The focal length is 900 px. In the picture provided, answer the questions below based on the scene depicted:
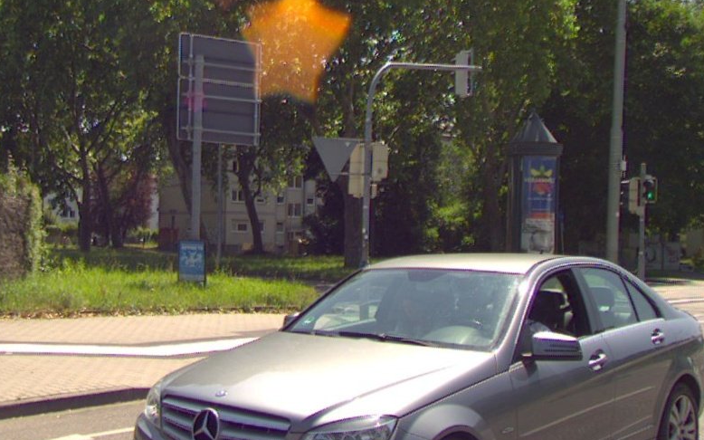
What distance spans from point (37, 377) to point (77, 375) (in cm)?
45

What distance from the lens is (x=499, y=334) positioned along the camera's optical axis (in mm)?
5086

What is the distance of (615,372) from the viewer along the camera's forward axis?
218 inches

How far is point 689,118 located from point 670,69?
269 inches

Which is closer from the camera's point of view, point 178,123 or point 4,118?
point 178,123

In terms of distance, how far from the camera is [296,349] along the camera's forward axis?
16.2 feet

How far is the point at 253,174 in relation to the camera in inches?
2918

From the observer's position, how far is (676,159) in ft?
167

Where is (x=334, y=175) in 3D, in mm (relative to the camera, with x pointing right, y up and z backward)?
(-359, 746, -15827)

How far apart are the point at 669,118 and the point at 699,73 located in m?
2.42

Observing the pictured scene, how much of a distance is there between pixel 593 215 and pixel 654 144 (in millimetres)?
4475

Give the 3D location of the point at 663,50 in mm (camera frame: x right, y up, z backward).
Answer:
(15213, 8210, -50311)

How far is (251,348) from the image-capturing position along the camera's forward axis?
509cm

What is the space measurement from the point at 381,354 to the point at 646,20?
51117 millimetres

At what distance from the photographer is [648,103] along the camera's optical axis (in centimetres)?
5129

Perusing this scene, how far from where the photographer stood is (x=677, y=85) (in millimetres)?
50520

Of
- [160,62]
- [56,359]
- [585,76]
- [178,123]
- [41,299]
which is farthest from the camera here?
[585,76]

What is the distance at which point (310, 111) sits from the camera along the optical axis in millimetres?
35289

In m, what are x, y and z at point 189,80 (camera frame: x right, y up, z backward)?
(-3.69, 3.07, -20.22)

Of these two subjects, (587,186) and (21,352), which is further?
(587,186)

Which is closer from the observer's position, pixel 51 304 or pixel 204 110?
pixel 51 304

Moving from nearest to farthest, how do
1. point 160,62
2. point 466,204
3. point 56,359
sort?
1. point 56,359
2. point 160,62
3. point 466,204

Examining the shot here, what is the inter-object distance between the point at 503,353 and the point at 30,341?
323 inches
